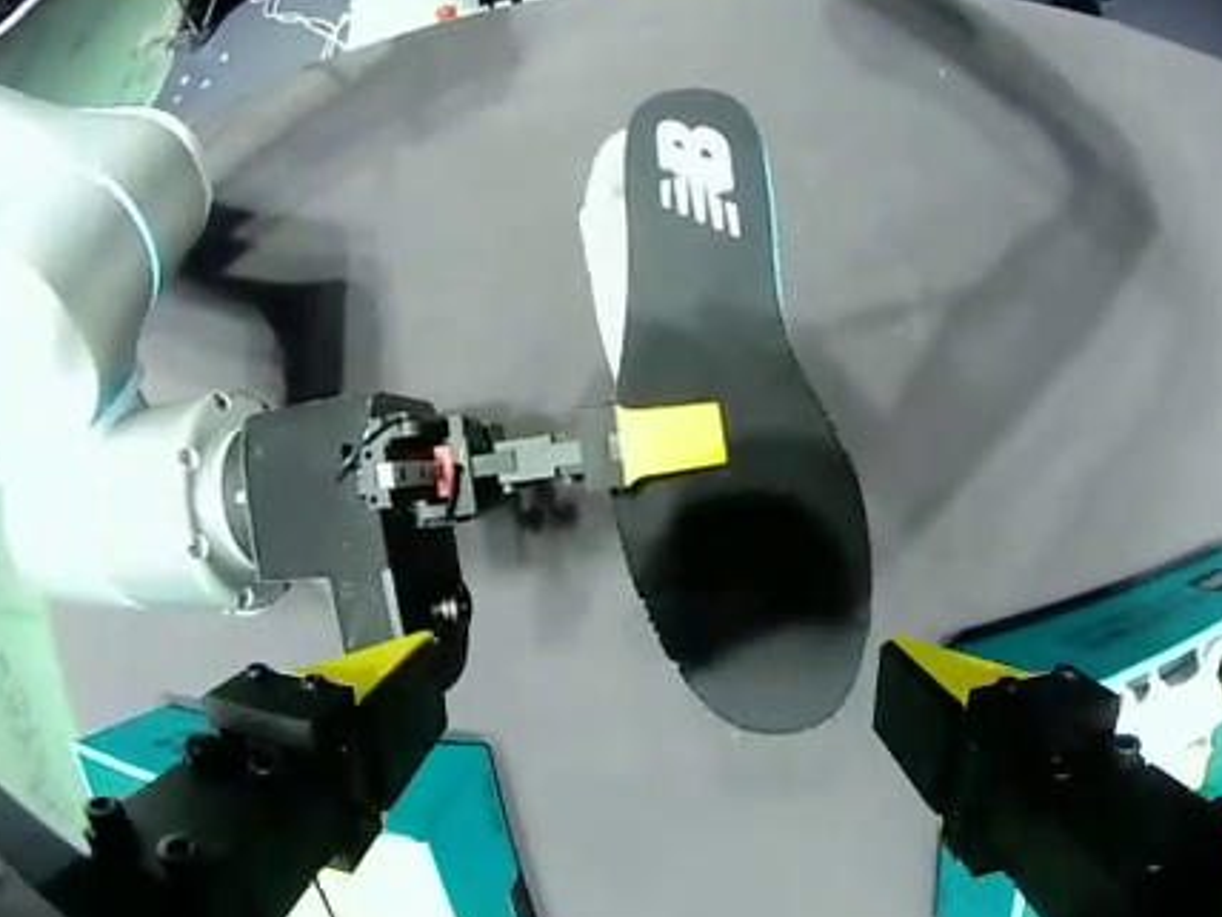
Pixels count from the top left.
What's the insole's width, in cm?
7.4 cm
